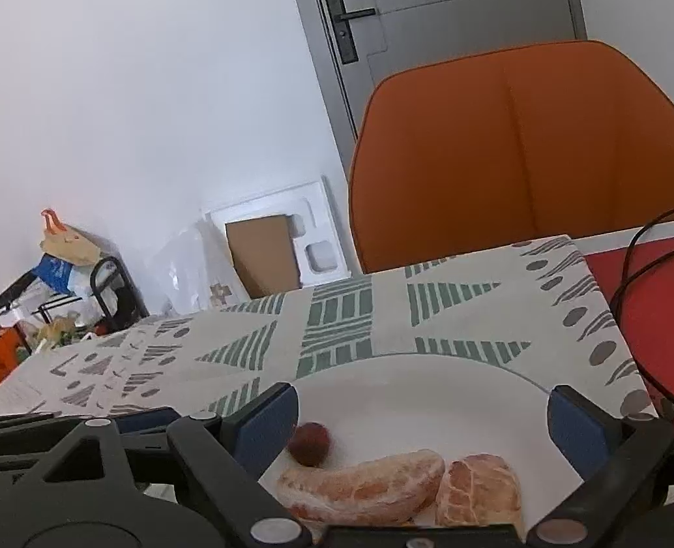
As seen in the photo, which lies farther from the camera: the white plate near (407, 385) or the shorter chunk near (480, 490)? Answer: the white plate
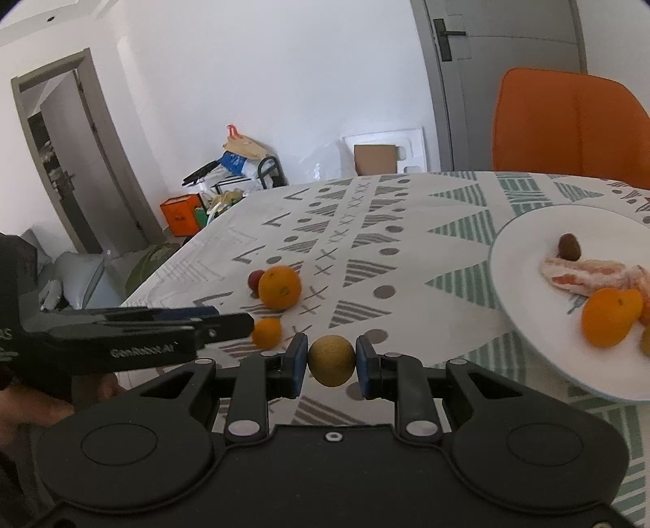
As seen in the photo, which lies farther from the camera: the yellow-green fruit near (331, 360) or the plate near (524, 260)? Answer: the plate
